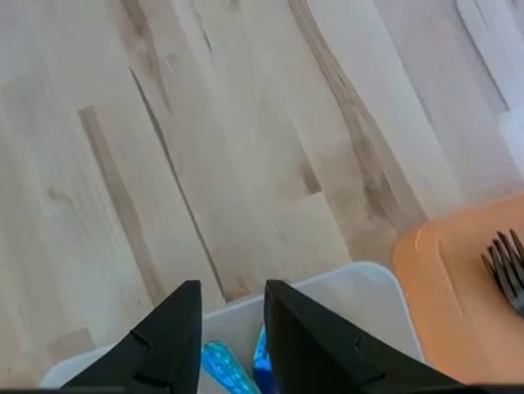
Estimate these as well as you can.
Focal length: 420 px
Q1. Tell me the up/down offset of the orange tray at (484, 345) relative to the end effector's line of sight in the wrist image.
A1. Target offset 11 cm down.

Q2. Relative to the hand, does the fork at (507, 263) fall on the left or right?
A2. Right, judging by the image.

Q3. Must the end effector translate rightward to align with the orange tray at (484, 345)? Yes or no?
A3. Yes

Q4. how far ahead along the gripper direction is the orange tray at (484, 345)
A4. Around 13 cm forward.

